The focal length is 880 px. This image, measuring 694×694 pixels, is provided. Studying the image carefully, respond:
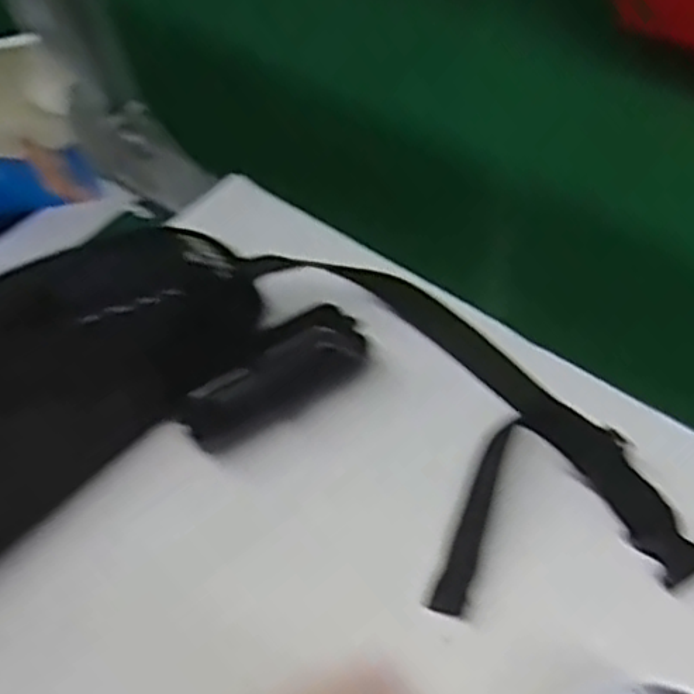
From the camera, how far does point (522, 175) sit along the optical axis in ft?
3.503

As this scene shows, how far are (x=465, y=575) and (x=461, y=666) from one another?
0.045m

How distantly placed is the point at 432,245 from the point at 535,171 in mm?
164

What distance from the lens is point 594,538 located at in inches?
16.73

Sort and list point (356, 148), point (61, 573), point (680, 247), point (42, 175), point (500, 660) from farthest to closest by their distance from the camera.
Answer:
point (356, 148)
point (680, 247)
point (42, 175)
point (61, 573)
point (500, 660)

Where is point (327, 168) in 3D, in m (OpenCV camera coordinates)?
(-0.017, -0.205, 1.077)

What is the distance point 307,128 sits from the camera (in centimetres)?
106.0

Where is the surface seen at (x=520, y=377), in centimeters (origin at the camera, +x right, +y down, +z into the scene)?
(9.6, 1.7, 47.9)

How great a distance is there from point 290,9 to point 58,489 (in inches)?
27.97

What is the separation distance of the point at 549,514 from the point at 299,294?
0.644ft

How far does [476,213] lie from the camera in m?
1.112

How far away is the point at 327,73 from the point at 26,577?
73.8 cm

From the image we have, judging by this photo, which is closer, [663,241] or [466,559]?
[466,559]

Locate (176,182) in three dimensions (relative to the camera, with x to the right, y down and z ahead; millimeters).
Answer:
(-118, -116, 687)

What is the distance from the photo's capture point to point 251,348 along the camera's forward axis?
1.747 ft

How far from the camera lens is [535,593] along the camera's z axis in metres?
0.416

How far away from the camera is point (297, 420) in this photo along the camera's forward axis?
1.668ft

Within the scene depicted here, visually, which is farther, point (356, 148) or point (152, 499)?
point (356, 148)

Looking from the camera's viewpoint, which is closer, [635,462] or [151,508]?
[635,462]

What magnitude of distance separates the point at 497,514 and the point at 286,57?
74.5 centimetres

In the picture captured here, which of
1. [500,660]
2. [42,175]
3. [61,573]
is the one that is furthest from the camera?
[42,175]

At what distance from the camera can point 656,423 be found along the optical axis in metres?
0.456

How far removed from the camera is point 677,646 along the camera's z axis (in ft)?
1.291
